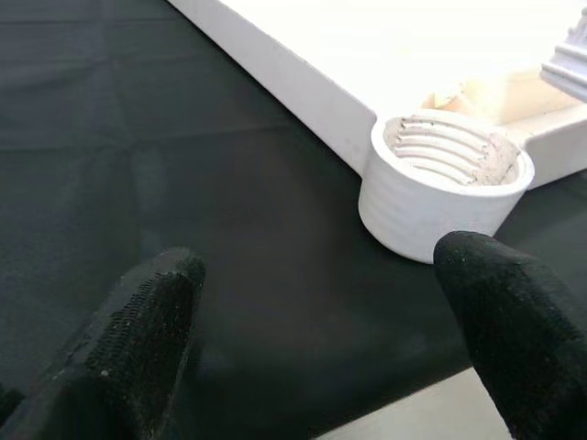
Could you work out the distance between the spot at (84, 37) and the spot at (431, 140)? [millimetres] 329 millimetres.
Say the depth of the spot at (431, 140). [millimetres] 179 millimetres.
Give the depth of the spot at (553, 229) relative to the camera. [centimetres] 19.9 centimetres.
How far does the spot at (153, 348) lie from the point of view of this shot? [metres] 0.070 metres.
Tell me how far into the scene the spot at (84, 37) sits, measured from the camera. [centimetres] 33.8 centimetres.
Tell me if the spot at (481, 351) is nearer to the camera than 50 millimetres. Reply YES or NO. NO.
